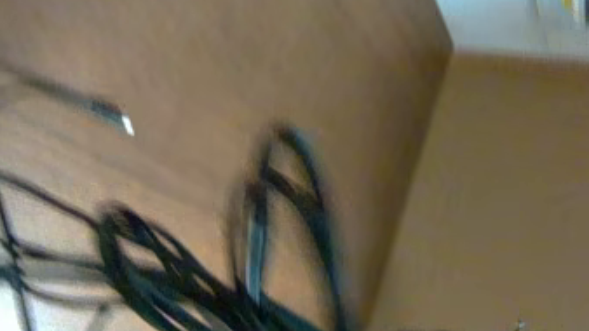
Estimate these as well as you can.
- What's the length of the vector from the point at <173, 101> to the point at <86, 164>? (Unit: cm) Just the number.
= 8.6
- How much distance separates the camera from the point at <270, 281>? (Unit: cm) Just the number.
= 59.2
- Tell me if the point at <500, 244> is farther away than the point at <258, 13>. Yes or no?
= Yes
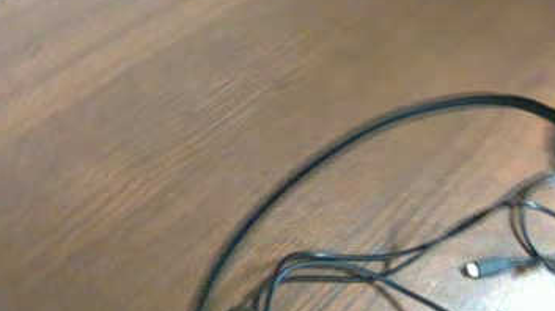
- What's the length of the vector from the point at <499, 3> to the point at <80, 247>? (Unit: cm) Just the number.
= 51.8
- How much distance separates the camera from the point at <79, 74>? (Unit: cm) Just the number.
= 42.1
- Tell me if the point at <499, 3> is farther away than the point at <414, 82>. Yes or no?
= Yes
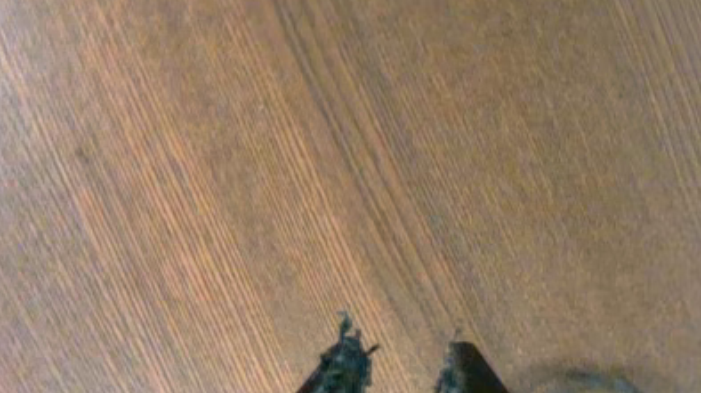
- What's the length of the vector from the point at <376, 352> to the point at <201, 224>? (Unit: cm) Just the number.
= 9.6
- How much distance separates the camera from the point at <201, 224>? (Unit: cm) Just the number.
= 25.5
